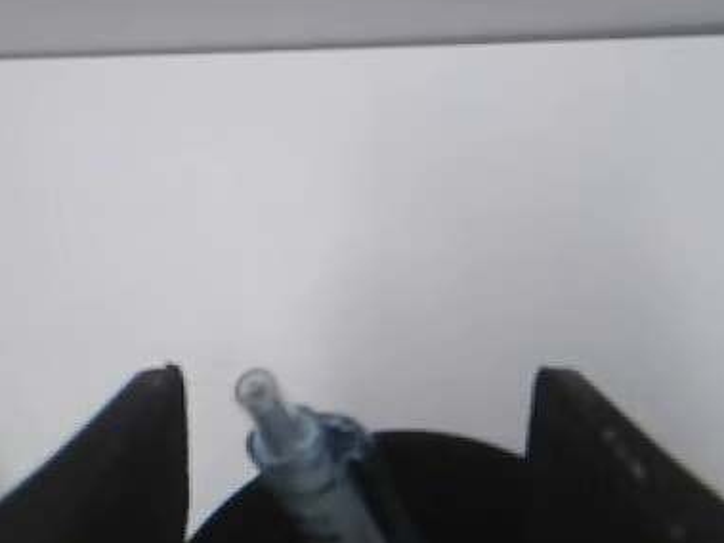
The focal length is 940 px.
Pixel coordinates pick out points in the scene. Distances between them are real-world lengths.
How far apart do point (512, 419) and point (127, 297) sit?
0.107 m

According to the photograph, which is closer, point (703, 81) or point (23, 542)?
point (23, 542)

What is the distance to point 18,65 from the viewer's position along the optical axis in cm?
27.5

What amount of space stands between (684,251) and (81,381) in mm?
165

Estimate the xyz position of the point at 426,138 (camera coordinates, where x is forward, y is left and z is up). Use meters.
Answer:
(0.269, -0.019, 0.038)

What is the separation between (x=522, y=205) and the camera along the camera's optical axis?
26.3 centimetres

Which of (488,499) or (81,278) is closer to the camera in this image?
(488,499)

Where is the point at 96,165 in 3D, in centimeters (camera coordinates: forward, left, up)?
(26.6, 7.6, 3.0)

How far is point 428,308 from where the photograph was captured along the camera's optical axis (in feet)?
0.836

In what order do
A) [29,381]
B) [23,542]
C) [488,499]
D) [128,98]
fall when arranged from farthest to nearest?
[128,98] > [29,381] > [488,499] > [23,542]

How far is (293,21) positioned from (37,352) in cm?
11.5

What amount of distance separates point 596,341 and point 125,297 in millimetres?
127

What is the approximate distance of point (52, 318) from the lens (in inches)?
10.00

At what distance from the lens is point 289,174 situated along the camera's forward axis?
26.5cm

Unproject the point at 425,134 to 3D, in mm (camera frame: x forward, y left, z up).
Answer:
(269, -18, 39)

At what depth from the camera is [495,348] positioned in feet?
0.826

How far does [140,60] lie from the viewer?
275 millimetres

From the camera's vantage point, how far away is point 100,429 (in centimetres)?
10.0

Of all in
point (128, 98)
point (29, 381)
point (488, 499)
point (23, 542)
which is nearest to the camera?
point (23, 542)

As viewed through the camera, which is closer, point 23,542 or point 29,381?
point 23,542

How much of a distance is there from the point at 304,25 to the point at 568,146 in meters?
0.083

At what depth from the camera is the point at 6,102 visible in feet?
0.891

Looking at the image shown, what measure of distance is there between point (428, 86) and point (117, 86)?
9.2 cm
